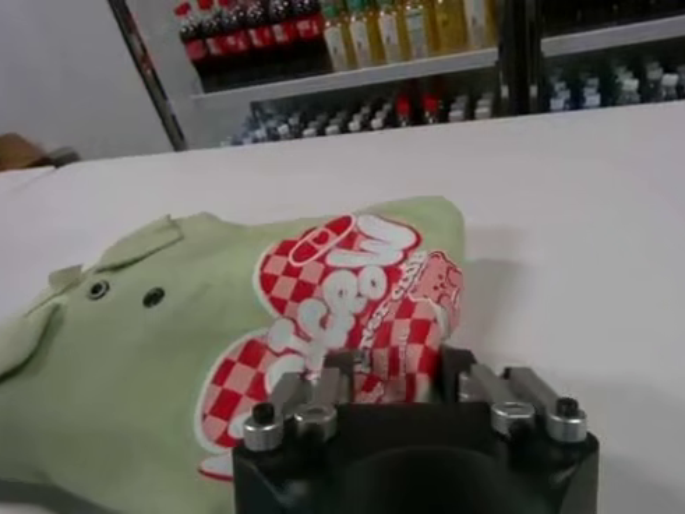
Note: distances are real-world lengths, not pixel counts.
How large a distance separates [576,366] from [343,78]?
112.6 cm

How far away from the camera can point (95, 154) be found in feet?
8.210

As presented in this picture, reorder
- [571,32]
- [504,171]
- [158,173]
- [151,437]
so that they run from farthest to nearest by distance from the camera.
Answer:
[571,32] → [158,173] → [504,171] → [151,437]

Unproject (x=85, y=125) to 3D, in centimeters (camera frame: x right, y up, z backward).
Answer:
(-125.2, 64.7, -240.6)

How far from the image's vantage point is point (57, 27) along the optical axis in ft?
6.979

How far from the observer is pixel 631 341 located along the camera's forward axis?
0.213 metres

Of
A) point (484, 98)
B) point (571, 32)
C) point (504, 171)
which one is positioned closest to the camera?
point (504, 171)

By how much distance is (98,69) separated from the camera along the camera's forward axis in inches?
86.18

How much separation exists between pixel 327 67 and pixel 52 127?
1882 millimetres

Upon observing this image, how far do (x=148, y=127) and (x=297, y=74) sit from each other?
1.309 m

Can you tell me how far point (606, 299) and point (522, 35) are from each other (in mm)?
895

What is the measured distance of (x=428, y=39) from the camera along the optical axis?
111.5cm

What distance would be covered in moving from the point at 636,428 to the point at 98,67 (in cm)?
251.2

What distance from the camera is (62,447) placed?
24.8 cm

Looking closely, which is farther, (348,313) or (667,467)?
(348,313)

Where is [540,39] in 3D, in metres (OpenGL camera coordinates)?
(0.442, 0.483, -0.992)

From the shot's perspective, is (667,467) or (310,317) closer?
(667,467)

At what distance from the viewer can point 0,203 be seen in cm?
66.7

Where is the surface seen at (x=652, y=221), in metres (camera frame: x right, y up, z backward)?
(0.202, 0.023, -0.282)

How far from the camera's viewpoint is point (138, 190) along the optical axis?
57.0cm

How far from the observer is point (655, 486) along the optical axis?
0.159 m

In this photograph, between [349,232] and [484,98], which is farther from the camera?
[484,98]

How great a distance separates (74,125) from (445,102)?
198.2 centimetres
